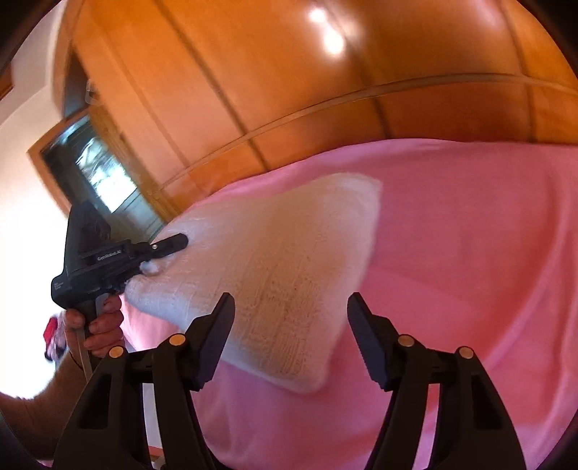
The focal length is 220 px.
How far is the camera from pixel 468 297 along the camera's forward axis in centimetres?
14.9

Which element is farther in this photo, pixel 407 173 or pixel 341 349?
pixel 407 173

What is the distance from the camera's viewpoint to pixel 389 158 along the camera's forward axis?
1.243 ft

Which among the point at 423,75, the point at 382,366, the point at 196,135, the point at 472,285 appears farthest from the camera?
the point at 196,135

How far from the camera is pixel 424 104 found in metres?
0.319

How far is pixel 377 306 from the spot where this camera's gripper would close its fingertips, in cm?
11.6

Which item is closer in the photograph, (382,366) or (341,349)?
(382,366)

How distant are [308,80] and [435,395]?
0.565 m

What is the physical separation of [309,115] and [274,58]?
0.558ft

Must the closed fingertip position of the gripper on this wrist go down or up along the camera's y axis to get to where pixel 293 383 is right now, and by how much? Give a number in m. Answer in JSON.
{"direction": "down", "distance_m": 0.085}

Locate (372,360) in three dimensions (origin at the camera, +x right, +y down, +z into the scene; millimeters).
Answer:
(34, 48, 76)

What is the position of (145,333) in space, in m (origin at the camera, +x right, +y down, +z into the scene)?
(-0.272, 0.176, 0.334)

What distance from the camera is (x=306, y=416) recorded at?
0.143 metres

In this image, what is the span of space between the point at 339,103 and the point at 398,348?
49.6cm

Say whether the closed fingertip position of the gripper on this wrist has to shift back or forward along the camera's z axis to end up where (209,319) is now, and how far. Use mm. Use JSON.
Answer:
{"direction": "back", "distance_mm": 40}

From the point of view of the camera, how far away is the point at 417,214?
0.258 metres

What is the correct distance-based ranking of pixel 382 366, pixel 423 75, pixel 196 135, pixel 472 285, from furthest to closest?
pixel 196 135
pixel 423 75
pixel 472 285
pixel 382 366

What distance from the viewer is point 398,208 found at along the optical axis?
0.283 meters

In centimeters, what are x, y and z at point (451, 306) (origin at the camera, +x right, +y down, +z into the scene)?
(15.0, 5.9, 15.5)

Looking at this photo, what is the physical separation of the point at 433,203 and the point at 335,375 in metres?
0.248

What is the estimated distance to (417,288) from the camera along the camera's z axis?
7.47 inches

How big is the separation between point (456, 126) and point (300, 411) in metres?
0.535

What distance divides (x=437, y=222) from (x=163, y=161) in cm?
100.8

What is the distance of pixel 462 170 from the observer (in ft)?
0.858

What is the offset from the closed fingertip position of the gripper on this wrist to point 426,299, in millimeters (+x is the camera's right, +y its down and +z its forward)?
(131, 19, 47)

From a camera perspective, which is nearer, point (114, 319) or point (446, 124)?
point (114, 319)

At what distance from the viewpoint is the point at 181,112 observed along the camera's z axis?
59.6cm
